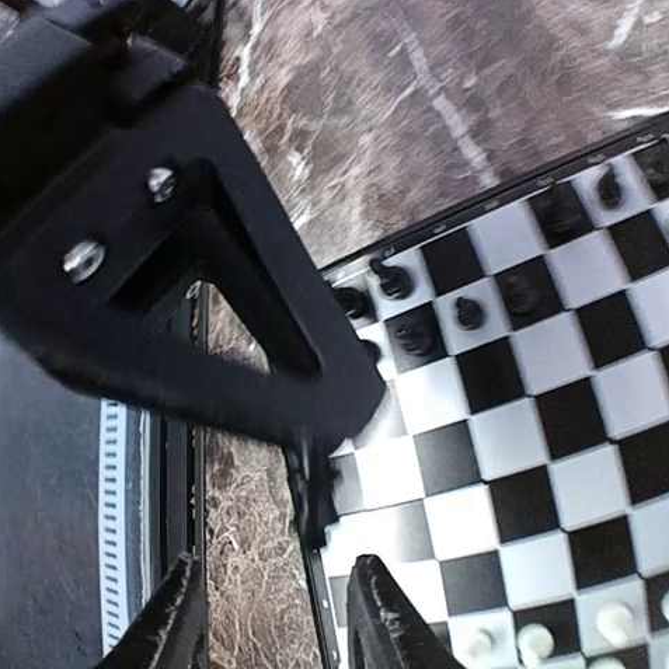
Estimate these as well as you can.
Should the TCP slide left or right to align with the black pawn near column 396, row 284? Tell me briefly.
Right, I think.

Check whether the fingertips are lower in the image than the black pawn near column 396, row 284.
Yes.

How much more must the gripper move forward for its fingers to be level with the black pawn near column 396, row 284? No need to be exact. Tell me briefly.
17 cm.

